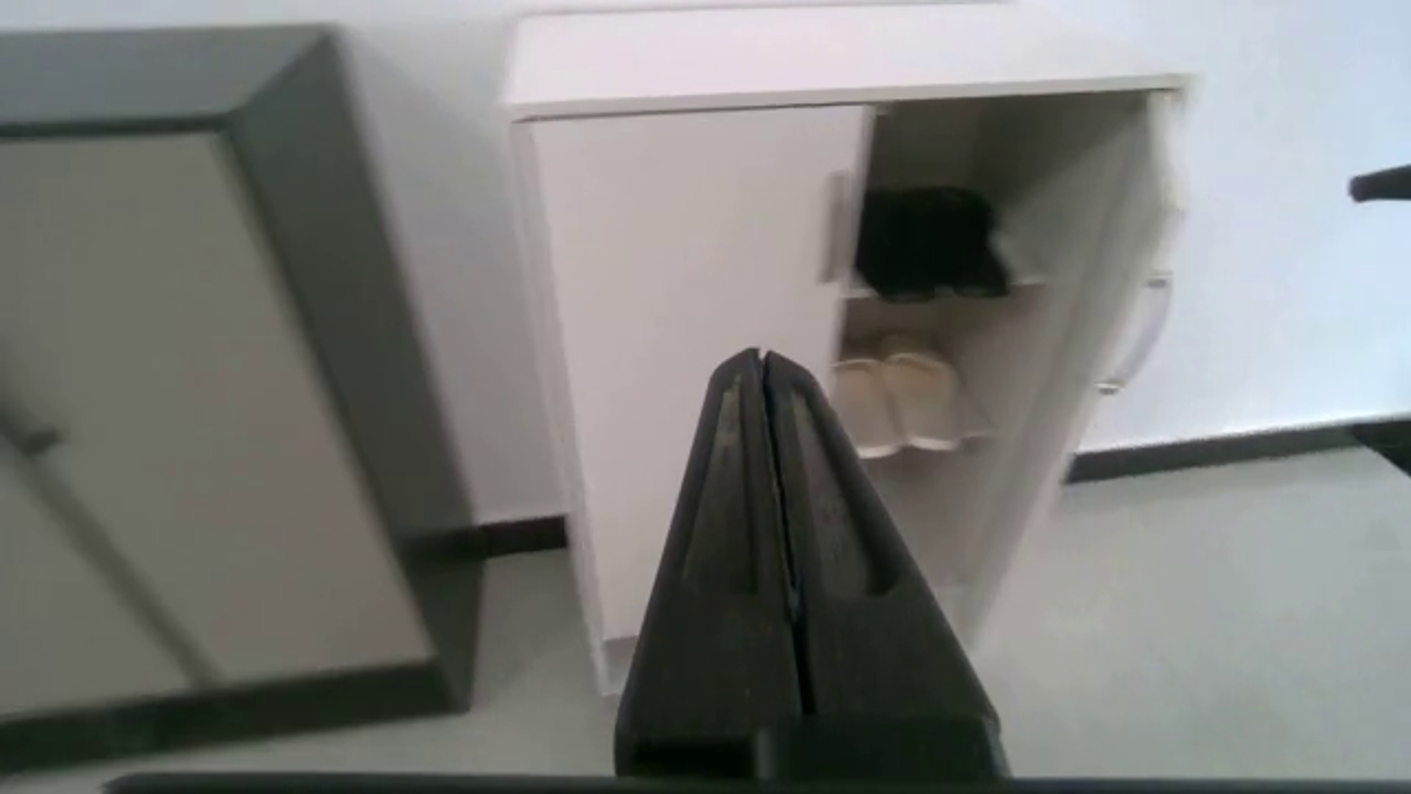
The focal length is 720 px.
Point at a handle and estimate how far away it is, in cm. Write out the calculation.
Pixel: (841, 221)
Opposite edges: (836, 282), (842, 171)
Span in the image = √((842 - 836)² + (282 - 171)²) = 111 px
Actual span ≈ 8.5 cm
Distance = focal length · actual span / span in the image = 720 · 8.5 / 111 = 55.1 cm
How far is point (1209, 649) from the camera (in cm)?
97.2
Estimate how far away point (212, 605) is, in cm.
68.4
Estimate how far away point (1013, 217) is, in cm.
73.0
